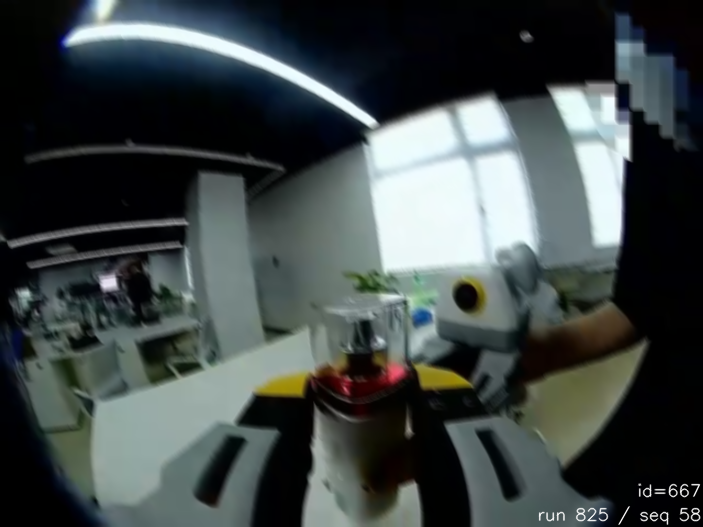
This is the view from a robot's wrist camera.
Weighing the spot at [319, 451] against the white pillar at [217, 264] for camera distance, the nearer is the spot at [319, 451].
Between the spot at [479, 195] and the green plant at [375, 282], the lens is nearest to the green plant at [375, 282].
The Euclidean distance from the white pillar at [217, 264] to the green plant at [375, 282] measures 238 cm.
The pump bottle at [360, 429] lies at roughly 8 cm from the camera.
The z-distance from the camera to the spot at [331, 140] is 297 cm.
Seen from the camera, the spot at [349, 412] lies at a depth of 8 cm.
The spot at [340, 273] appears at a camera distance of 304 cm.
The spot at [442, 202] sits 230 cm from the camera.
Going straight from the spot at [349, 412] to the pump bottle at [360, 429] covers 1 cm.
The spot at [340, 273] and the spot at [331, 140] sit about 186 cm from each other.
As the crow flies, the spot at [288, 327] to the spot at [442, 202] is 300 cm.
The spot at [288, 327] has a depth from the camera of 367 cm.
